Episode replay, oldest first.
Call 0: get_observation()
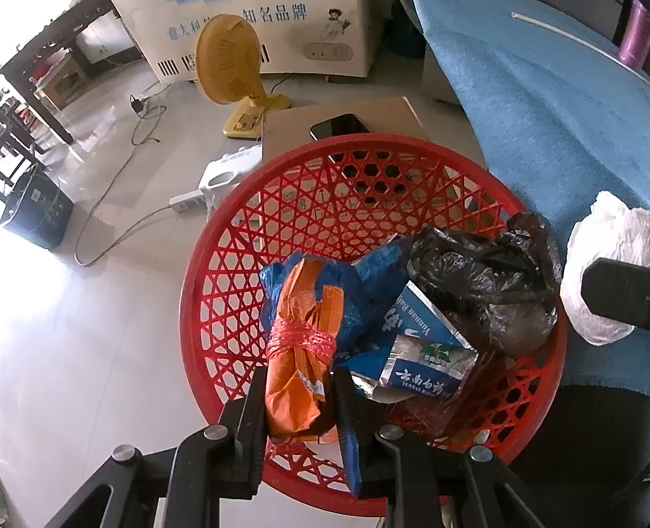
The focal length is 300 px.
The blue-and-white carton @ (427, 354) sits 17 cm from the camera.
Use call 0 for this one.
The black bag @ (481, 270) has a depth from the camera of 15 cm.
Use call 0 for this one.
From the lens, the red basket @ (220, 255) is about 20 cm away.
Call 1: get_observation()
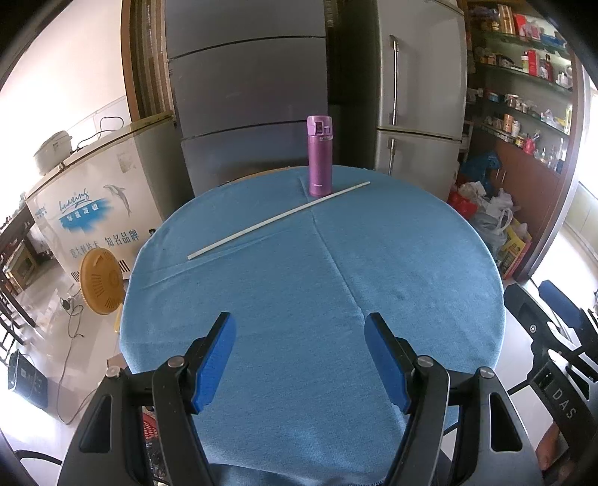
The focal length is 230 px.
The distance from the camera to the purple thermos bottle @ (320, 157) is 54 cm.
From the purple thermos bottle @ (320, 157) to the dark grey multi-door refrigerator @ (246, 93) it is 41 cm.
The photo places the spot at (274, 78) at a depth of 61 cm.
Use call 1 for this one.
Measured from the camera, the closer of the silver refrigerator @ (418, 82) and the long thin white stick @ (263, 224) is the long thin white stick.
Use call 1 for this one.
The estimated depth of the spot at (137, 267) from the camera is 43 cm.
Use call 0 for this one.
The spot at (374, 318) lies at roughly 21 cm from the camera.
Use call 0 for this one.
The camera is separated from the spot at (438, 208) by 23 cm.
